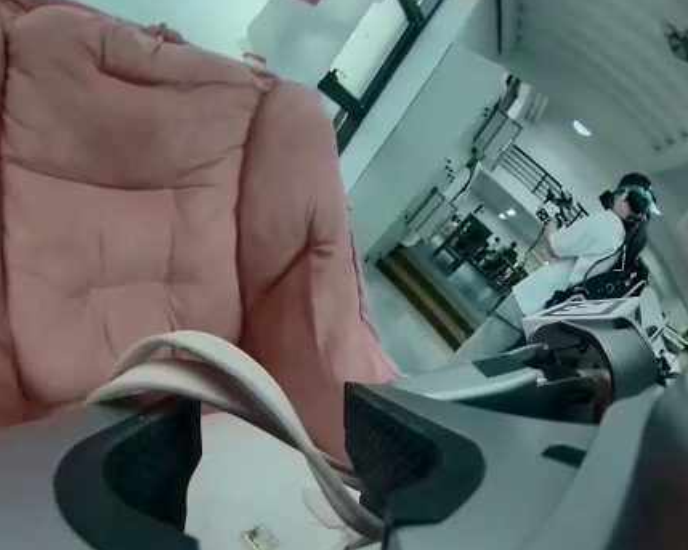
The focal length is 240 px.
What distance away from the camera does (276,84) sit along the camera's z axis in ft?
1.187

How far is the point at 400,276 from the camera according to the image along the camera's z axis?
8.593ft

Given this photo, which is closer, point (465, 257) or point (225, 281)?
point (225, 281)

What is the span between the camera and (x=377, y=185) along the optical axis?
1822 millimetres

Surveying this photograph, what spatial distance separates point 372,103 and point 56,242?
2.083 metres

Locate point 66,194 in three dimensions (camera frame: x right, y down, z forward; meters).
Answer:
(-0.318, -0.098, 0.160)

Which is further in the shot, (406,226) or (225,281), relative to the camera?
(406,226)

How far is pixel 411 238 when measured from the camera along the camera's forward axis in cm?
278.9

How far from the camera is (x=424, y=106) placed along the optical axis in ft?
5.113

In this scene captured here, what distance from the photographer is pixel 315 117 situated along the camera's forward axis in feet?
1.305

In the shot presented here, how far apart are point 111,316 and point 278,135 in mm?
387

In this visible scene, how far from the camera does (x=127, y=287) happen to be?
255 mm

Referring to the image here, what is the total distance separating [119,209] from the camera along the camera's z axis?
0.226 meters

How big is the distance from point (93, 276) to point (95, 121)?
0.200m

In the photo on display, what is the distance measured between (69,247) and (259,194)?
288 millimetres

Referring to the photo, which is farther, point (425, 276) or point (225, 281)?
point (425, 276)

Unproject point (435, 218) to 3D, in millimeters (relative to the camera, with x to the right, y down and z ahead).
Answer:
(877, -520, 2320)
